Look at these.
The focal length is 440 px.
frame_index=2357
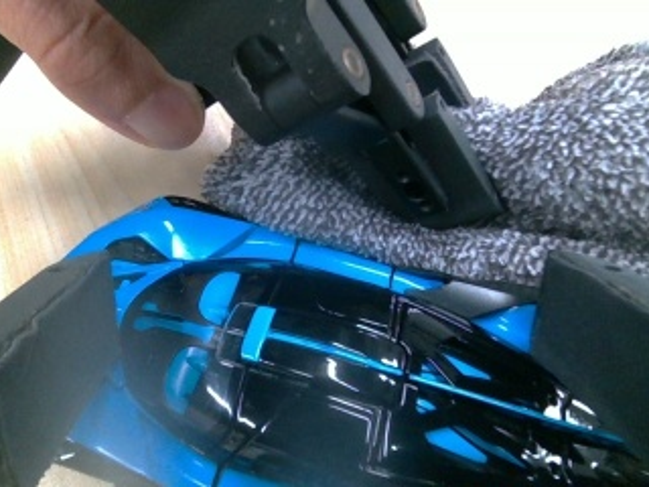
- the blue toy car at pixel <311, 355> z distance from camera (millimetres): 83
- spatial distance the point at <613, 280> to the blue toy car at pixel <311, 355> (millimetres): 53
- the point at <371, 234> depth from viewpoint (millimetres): 108
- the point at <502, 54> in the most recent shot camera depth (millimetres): 195
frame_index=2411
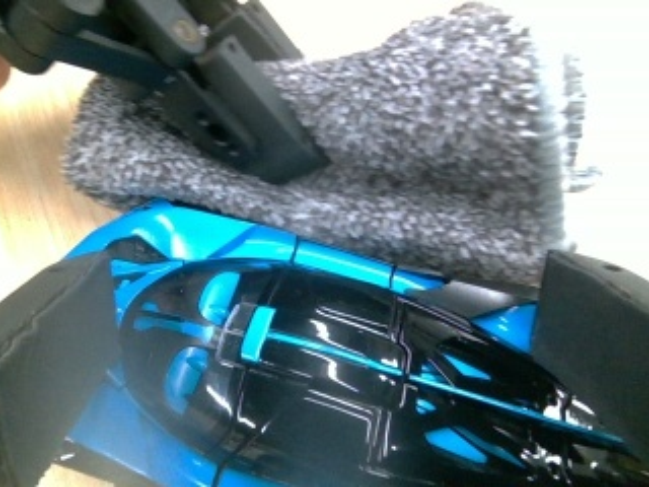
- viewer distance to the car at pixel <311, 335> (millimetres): 85
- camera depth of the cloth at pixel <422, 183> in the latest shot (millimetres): 104
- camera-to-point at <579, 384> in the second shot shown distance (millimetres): 78
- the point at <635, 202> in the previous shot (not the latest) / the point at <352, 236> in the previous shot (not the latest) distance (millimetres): 57
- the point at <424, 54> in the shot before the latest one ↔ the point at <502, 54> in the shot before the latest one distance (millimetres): 116
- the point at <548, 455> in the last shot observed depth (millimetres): 84
